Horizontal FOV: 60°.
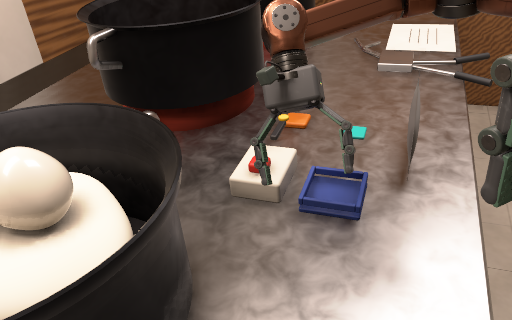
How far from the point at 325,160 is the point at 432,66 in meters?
0.735

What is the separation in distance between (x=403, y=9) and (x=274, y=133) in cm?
41.1

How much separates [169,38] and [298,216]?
22.18 inches

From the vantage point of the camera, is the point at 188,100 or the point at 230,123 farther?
the point at 230,123

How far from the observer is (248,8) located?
1.198 meters

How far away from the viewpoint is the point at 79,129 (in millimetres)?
874

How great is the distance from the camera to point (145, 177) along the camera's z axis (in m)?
0.860

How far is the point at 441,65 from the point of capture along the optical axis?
1584 millimetres

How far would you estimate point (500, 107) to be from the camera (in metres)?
0.232

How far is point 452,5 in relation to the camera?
80.6 cm

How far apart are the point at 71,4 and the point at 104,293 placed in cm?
183.6

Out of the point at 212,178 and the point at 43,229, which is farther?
the point at 212,178

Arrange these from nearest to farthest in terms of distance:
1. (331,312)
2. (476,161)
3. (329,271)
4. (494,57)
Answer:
(331,312) < (329,271) < (476,161) < (494,57)

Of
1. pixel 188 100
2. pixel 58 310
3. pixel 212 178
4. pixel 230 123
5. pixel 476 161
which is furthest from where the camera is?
pixel 476 161

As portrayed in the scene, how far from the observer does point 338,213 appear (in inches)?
36.24

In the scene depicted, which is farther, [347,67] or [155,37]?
[347,67]

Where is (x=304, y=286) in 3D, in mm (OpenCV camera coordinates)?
(86, 223, 779)

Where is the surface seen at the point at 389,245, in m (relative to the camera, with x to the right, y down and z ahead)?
(0.257, 0.164, 0.847)

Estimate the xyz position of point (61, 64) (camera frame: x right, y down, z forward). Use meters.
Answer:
(-1.091, -0.535, 2.471)

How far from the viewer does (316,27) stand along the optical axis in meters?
0.808

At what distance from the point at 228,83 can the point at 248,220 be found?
46.5 cm

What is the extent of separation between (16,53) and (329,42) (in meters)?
1.284

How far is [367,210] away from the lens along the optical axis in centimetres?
93.9
